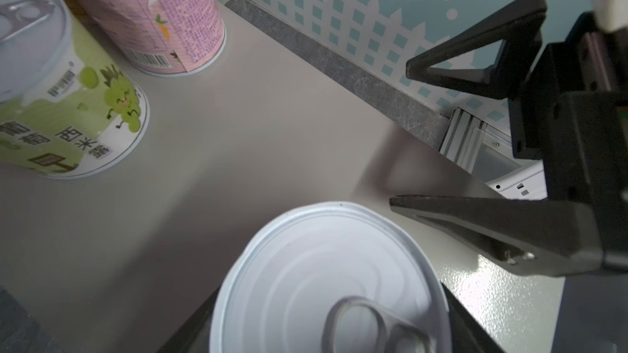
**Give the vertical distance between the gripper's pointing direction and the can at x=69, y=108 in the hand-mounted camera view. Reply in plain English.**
Measured in the wrist cam image, the can at x=69, y=108's vertical distance from the end effector's aim line is 6.0 cm up.

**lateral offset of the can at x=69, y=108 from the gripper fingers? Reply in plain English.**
Measured left/right from the fingertips, the can at x=69, y=108 sits 12.1 cm to the left.

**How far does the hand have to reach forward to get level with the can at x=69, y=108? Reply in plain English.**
The can at x=69, y=108 lies ahead of the gripper tips, along the gripper axis, by 4.8 cm.

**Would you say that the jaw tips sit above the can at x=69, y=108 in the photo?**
No.

